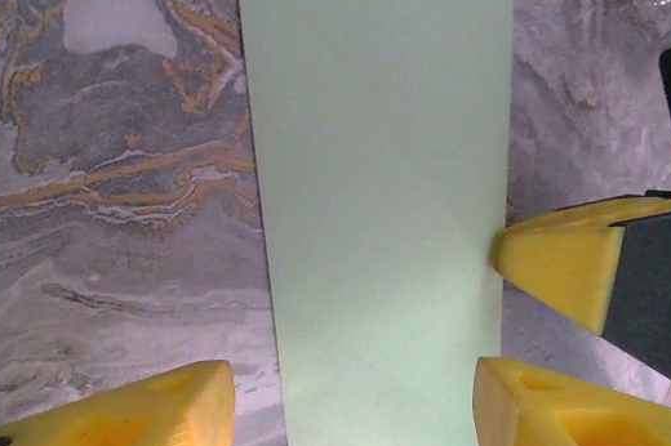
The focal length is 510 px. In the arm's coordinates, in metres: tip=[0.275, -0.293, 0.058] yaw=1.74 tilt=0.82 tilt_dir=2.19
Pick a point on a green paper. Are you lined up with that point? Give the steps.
Green paper: pixel (377, 12)
Where the gripper would land if lowered vertically: (232, 325)
Offset right in the picture ~ 0.047 m
Offset up in the picture ~ 0.080 m
Picture right, in the arm's axes = (cos(yaw), sin(yaw)) = (cos(1.74), sin(1.74)) = (-0.168, 0.986)
Picture up, in the arm's axes = (-sin(yaw), cos(yaw)) = (-0.986, -0.168)
Move = offset right * picture right + offset up * picture up = 0.047 * (-0.168, 0.986) + 0.080 * (-0.986, -0.168) = (-0.087, 0.033) m
Target = tip + move = (0.275, -0.293) + (-0.087, 0.033) = (0.188, -0.260) m
Distance to move = sqrt((-0.087)**2 + 0.033**2) = 0.093 m
Lined up (within 0.02 m)? 0.093 >= 0.02, so no
